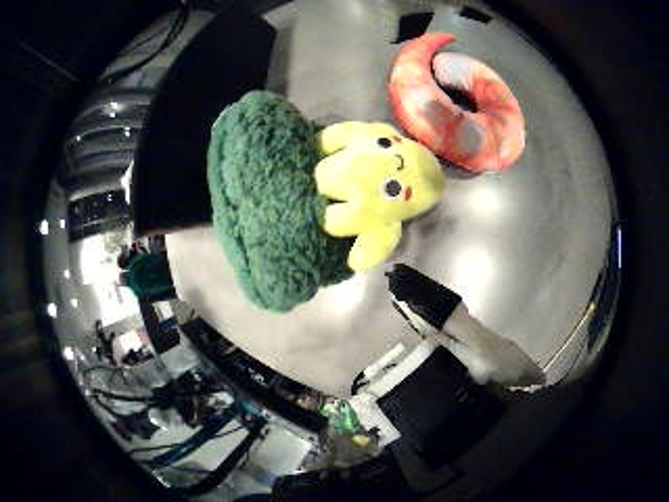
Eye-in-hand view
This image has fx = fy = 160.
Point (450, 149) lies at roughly 0.078 metres from the camera.
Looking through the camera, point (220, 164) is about 0.074 metres away.
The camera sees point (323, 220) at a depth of 0.093 metres.
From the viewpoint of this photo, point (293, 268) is 0.081 metres away.
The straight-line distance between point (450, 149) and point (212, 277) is 0.398 metres.
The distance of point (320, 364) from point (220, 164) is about 0.258 metres.
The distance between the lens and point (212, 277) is 0.272 metres.
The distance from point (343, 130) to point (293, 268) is 0.089 metres.
